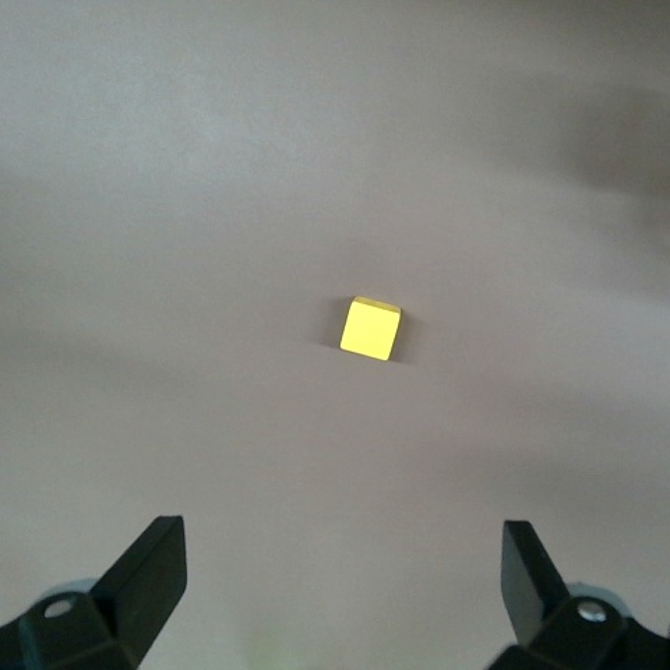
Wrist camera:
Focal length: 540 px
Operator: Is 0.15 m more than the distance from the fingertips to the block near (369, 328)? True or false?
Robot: false
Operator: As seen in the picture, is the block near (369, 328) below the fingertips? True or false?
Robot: false
